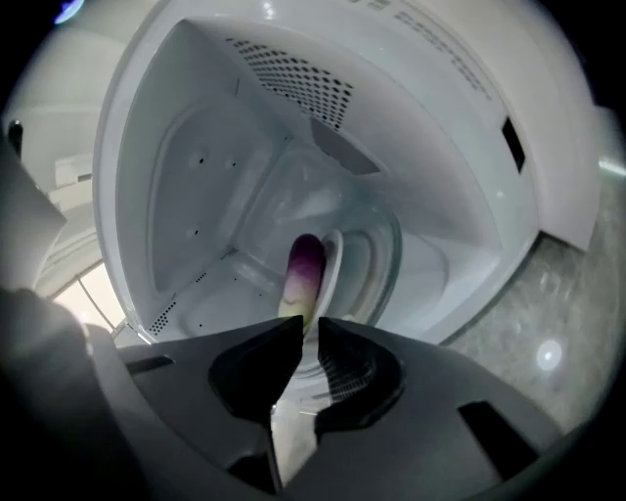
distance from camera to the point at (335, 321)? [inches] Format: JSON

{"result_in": 3}

